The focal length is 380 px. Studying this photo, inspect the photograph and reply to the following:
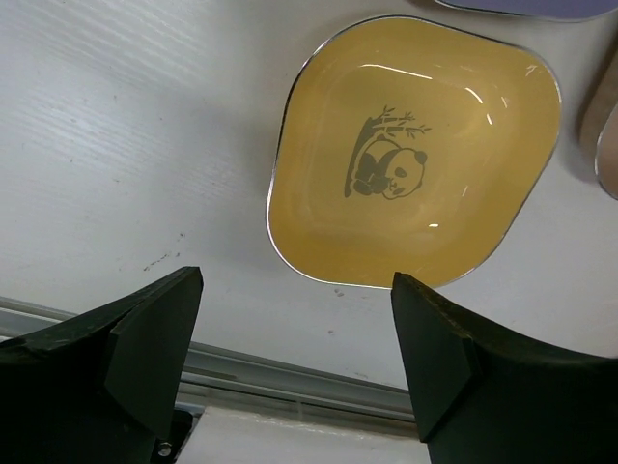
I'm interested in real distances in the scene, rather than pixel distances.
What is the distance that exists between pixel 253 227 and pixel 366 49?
119mm

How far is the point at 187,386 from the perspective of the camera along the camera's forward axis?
12.55 inches

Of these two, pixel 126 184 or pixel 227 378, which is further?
pixel 227 378

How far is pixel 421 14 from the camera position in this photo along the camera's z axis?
18.5 centimetres

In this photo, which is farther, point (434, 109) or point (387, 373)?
point (387, 373)

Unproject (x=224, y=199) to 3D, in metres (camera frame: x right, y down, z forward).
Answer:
(-0.050, -0.021, 0.225)

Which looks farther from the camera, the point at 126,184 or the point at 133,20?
the point at 126,184

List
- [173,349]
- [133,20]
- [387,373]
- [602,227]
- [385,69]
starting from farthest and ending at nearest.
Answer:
[387,373]
[602,227]
[385,69]
[133,20]
[173,349]

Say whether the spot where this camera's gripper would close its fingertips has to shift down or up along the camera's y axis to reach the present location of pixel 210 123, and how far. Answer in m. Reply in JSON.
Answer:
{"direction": "up", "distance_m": 0.076}

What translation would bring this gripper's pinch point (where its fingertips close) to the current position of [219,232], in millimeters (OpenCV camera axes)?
(-50, -19, 88)

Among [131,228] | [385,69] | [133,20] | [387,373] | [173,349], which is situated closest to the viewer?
[173,349]

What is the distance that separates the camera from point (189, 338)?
13.8 centimetres

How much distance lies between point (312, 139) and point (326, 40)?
5.0 centimetres

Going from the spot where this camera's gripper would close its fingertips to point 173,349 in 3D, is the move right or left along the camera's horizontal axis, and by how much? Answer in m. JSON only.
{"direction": "left", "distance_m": 0.037}

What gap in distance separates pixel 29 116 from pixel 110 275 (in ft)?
0.338

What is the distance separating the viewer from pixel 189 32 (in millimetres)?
176

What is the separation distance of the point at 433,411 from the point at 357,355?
0.763 feet

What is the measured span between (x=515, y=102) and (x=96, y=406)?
223 millimetres

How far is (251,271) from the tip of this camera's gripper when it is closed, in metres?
0.113

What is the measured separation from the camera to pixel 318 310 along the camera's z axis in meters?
0.286

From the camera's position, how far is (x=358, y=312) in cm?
29.3

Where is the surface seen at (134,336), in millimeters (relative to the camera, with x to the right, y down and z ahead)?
(-44, 25, 94)

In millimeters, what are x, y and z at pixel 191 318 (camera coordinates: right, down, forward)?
(-43, 31, 140)

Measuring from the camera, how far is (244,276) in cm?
25.9

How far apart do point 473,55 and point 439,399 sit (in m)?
0.165

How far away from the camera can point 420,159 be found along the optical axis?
0.227 meters

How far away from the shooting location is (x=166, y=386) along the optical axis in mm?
116
